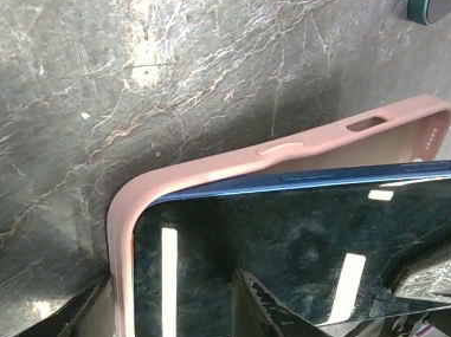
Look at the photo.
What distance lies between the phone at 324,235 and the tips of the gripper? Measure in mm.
52 millimeters

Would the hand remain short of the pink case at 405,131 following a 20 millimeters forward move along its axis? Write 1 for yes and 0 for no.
1

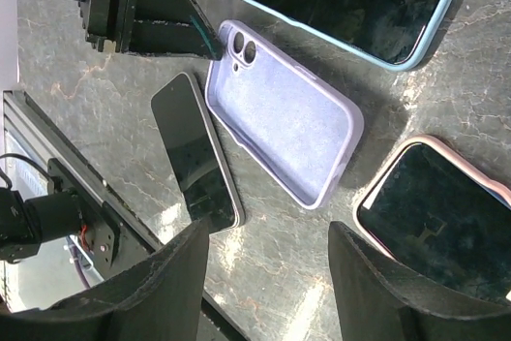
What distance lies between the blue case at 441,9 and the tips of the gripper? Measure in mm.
146 millimeters

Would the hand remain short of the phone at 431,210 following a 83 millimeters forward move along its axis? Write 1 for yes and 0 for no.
0

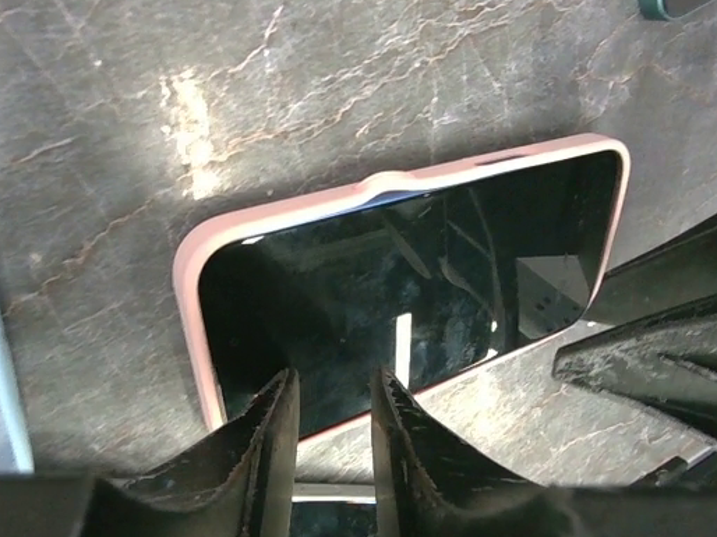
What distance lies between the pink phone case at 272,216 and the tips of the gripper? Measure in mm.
49 millimeters

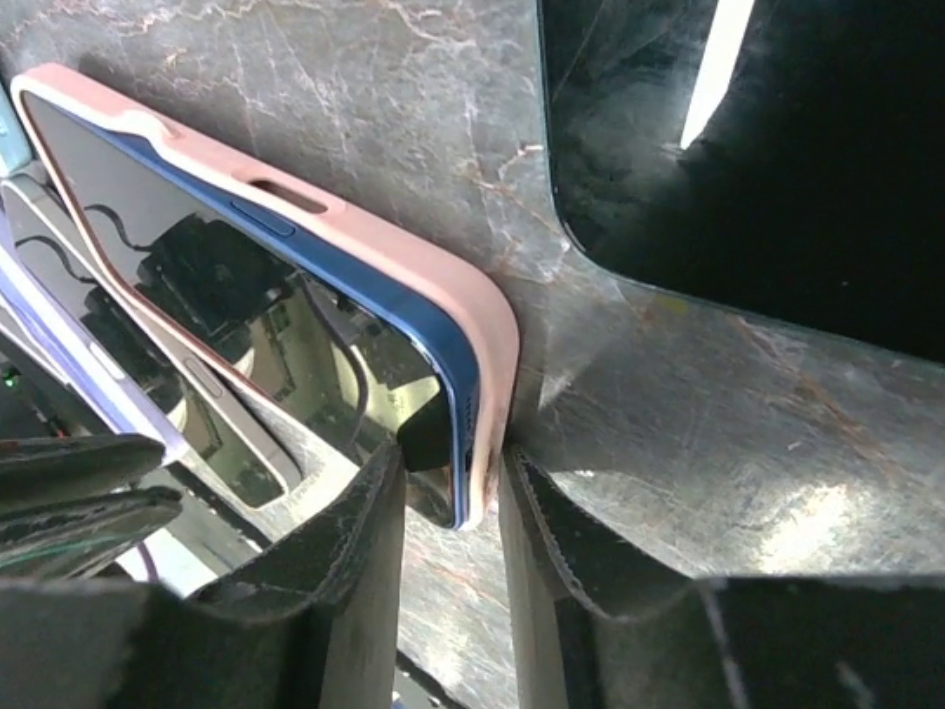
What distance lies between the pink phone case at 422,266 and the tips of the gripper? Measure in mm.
48 millimeters

